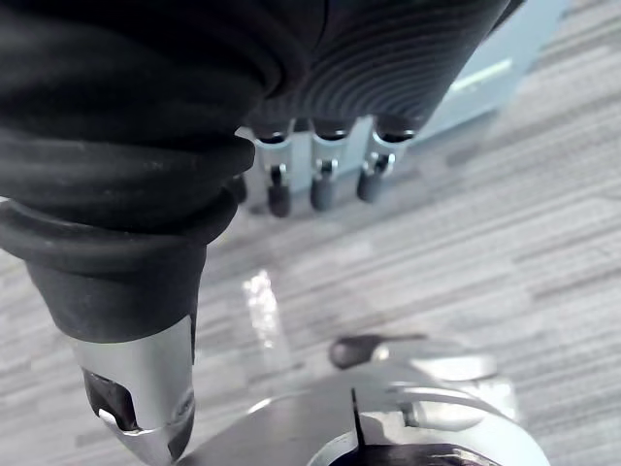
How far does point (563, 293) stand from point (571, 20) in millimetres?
577

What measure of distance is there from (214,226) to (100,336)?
0.035 meters

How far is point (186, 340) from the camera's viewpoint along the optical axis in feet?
0.260

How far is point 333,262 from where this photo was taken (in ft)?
2.029

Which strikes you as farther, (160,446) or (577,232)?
(577,232)

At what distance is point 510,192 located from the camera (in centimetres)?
56.8

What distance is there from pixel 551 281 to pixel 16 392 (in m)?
1.257

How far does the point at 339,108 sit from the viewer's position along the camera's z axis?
0.263ft

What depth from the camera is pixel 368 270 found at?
1.966 feet

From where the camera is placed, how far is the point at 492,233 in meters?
0.562

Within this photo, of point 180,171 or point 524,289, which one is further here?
point 524,289

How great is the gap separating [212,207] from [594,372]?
712 mm

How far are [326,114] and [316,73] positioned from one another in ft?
0.071

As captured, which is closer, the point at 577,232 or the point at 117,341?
the point at 117,341

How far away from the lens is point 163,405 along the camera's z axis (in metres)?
0.081

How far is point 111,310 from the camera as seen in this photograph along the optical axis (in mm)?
62

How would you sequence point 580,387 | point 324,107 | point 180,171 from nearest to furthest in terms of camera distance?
1. point 180,171
2. point 324,107
3. point 580,387

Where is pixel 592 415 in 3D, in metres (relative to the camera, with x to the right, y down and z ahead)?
(0.493, 0.289, 0.482)

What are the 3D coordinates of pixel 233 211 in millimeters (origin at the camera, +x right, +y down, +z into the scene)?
(-17, -8, 71)

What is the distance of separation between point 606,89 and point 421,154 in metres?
0.374

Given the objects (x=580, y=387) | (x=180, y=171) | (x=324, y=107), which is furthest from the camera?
(x=580, y=387)

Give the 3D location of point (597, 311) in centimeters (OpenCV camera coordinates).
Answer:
(51.8, 11.7, 50.5)

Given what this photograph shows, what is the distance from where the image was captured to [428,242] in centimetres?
58.5
